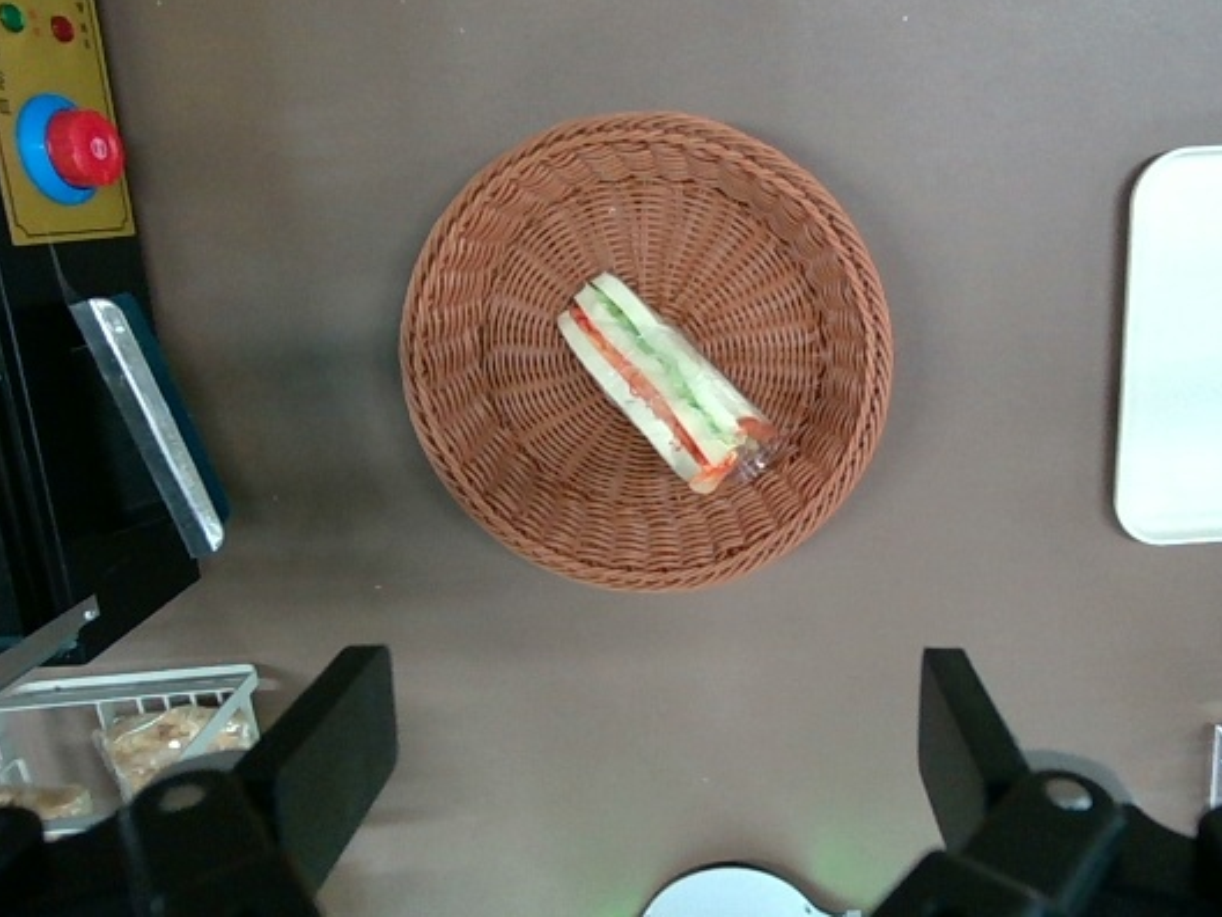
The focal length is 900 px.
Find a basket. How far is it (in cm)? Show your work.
Position in the image: (737, 246)
Opposite edges: (401, 351), (889, 351)
Span in the image = 889 - 401 = 488 px
Actual span: about 29.0 cm
Depth = focal length * actual span / span in the image = 900 * 29.0 / 488 = 53.5 cm
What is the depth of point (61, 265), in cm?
48.6
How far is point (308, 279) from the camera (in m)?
0.579
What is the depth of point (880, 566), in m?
0.630
